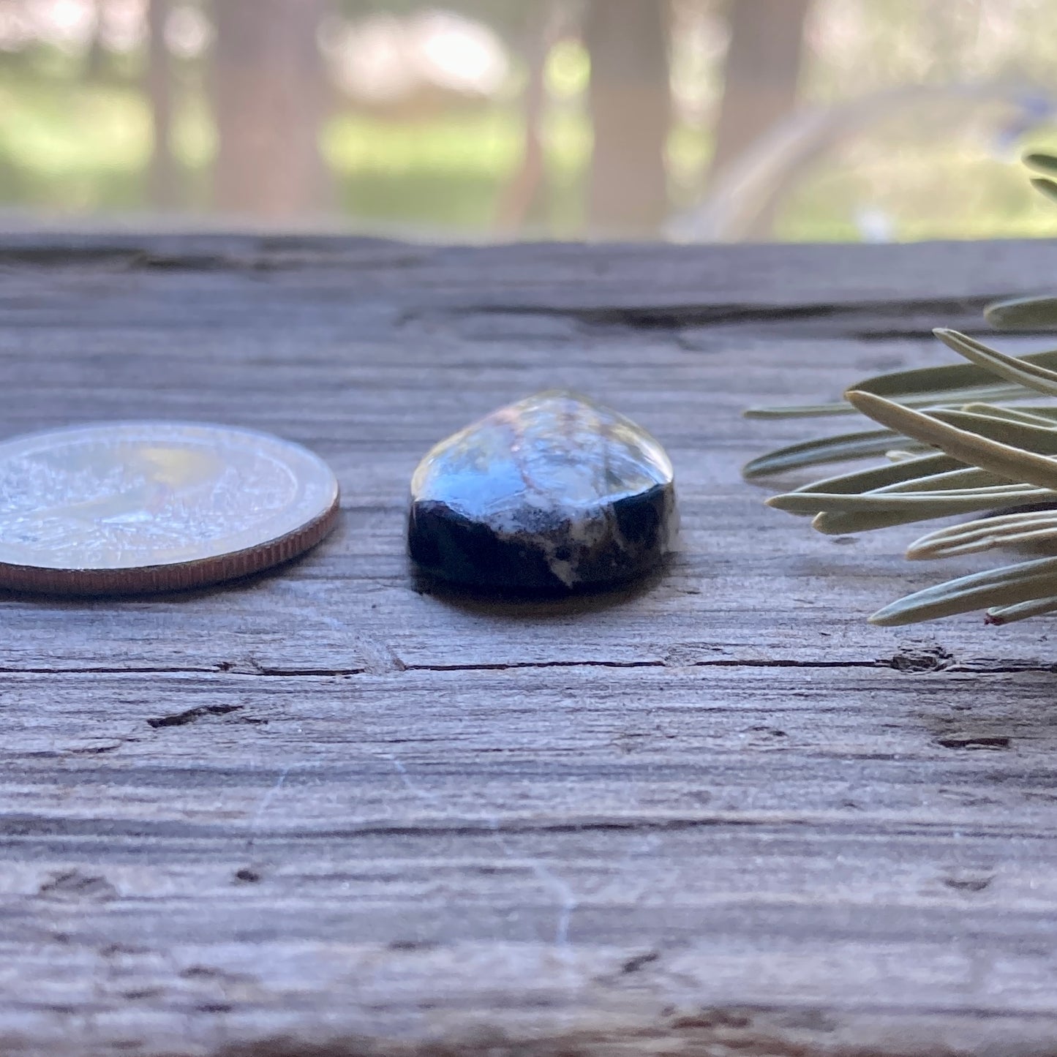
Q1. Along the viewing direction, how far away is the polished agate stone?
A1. ~9 cm

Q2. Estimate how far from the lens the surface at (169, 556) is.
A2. ~10 cm

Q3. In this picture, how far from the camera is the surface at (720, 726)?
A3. ~8 cm

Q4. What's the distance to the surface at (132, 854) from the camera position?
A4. ~7 cm

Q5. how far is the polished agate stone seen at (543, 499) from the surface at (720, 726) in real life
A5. ~2 cm

